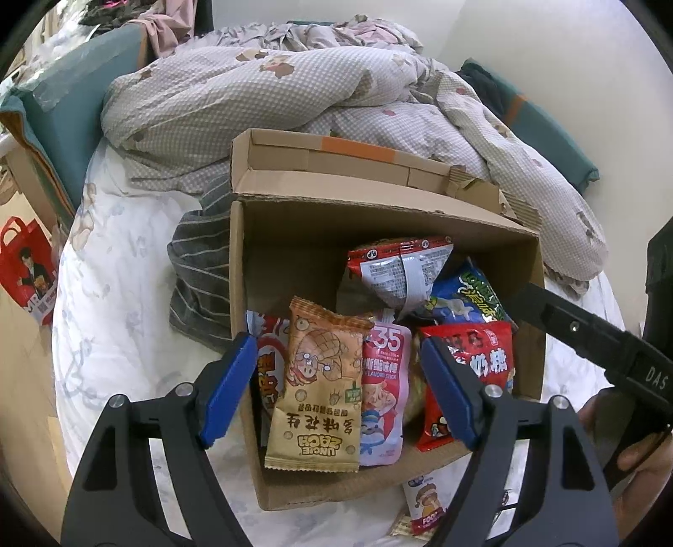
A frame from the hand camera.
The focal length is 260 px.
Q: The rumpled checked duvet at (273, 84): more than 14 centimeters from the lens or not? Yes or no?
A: yes
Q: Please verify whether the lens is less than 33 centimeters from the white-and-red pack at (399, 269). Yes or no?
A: yes
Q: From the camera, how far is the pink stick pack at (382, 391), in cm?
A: 16.7 centimeters
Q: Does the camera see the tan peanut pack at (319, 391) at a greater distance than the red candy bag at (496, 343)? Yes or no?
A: no
